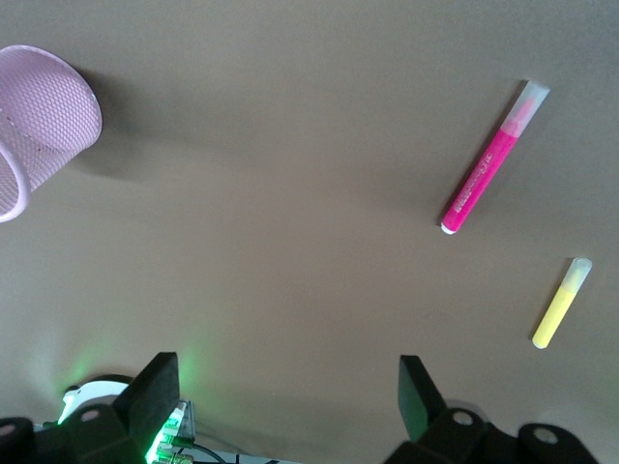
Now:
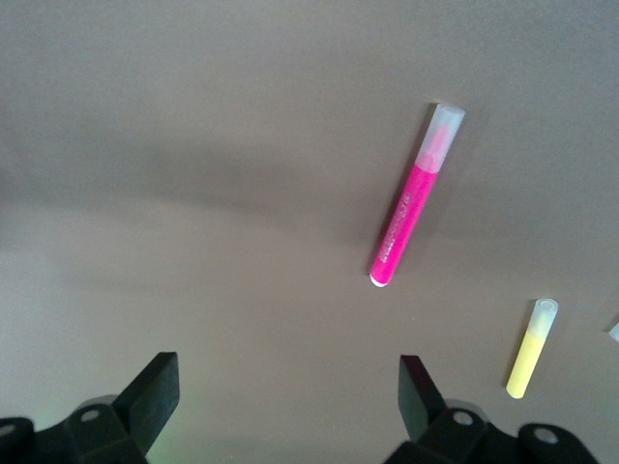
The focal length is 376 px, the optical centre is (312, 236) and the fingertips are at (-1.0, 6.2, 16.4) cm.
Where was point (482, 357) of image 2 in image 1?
[517, 308]
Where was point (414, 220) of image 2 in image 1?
[490, 177]
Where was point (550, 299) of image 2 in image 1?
[586, 258]
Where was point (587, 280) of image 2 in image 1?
out of view
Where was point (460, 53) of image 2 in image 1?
[555, 40]
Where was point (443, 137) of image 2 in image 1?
[529, 108]
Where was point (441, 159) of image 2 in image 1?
[523, 126]
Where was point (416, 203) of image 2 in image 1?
[495, 162]
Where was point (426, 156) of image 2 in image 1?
[511, 122]
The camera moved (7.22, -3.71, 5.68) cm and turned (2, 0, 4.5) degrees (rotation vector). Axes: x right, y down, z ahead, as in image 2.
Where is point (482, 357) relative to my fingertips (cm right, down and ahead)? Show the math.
Same point in image 1: (517, 308)
Lens distortion: small
With the camera's turn undone = (517, 308) rotated by (-2, 0, -4.5) degrees = (524, 305)
Shift in y = 305 − 357 = -52 px
Pixels from centre = 305 − 236 = 69 px
Depth = (focal length × move down − pixels from centre × move ahead) / shift = (376 × (-3.71) − 69 × 5.68) / (-52) = (-1394.96 − 391.92) / (-52) = -1786.88 / (-52) = 34.4 cm
Right of the camera ≈ 15.7 cm
Down from the camera ≈ 11.2 cm
From the fingertips = (right, down, depth) − fingertips = (15.7, 11.2, 34.4) − (-1.0, 6.2, 16.4) = (16.7, 5.0, 18.0) cm
Would closing now pinch that exact spot? no
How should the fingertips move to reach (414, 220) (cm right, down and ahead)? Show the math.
Same point in image 1: (490, 177)
Lens distortion: small
With the camera's turn undone = (490, 177) rotated by (-2, 0, -4.5) degrees = (484, 177)
Shift in x = 484 − 414 = 70 px
Pixels from centre = 484 − 312 = 172 px
Depth = (focal length × move right − pixels from centre × move ahead) / shift = (376 × 7.22 − 172 × 5.68) / 70 = (2714.72 − 976.96) / 70 = 1737.76 / 70 = 24.8 cm
Right of the camera = (x − centre x) × depth / focal length = (414 − 312) × 24.8 / 376 = 6.7 cm
Down from the camera = (y − centre y) × depth / focal length = (220 − 236) × 24.8 / 376 = -1.1 cm
From the fingertips = (right, down, depth) − fingertips = (6.7, -1.1, 24.8) − (-1.0, 6.2, 16.4) = (7.7, -7.3, 8.4) cm
Would closing now pinch that exact spot? no
